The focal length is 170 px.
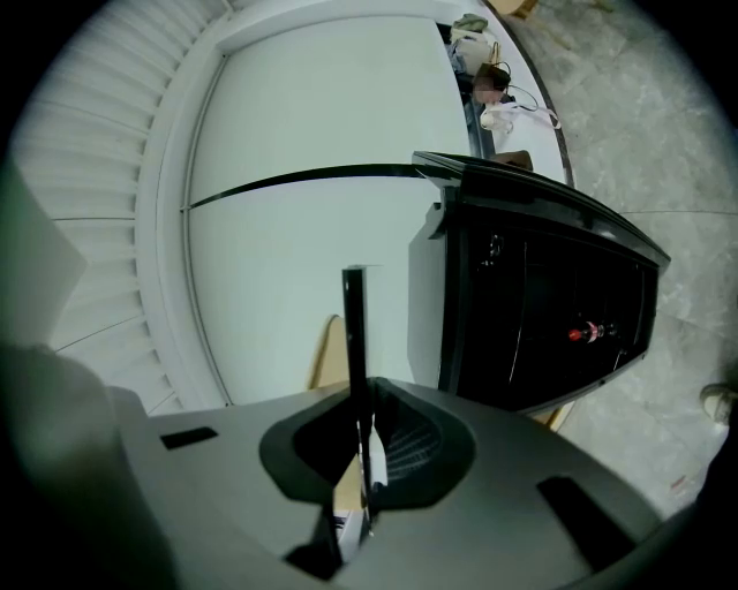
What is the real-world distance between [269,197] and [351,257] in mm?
615

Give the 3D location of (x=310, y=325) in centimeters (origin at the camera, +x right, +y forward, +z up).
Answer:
(-36.7, 100.4, -19.0)

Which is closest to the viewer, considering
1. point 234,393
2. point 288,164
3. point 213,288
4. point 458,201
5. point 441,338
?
point 458,201

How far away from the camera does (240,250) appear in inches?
36.43

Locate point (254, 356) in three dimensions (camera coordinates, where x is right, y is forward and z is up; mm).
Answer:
(-852, 1083, -455)

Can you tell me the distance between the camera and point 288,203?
0.86 meters

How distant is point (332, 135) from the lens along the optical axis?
754 mm

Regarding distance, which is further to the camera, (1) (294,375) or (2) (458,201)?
(1) (294,375)

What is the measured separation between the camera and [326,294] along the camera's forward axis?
0.96 meters

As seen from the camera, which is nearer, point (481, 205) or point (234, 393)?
point (481, 205)

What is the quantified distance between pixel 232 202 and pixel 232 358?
114.5cm

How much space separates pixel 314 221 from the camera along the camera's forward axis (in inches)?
34.65

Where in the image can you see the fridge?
(542, 310)

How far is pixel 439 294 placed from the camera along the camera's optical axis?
241 millimetres

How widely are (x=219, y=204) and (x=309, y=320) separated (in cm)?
100.2

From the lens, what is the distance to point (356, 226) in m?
0.88

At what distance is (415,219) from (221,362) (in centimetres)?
178.1

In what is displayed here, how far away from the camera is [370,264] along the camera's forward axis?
917 mm
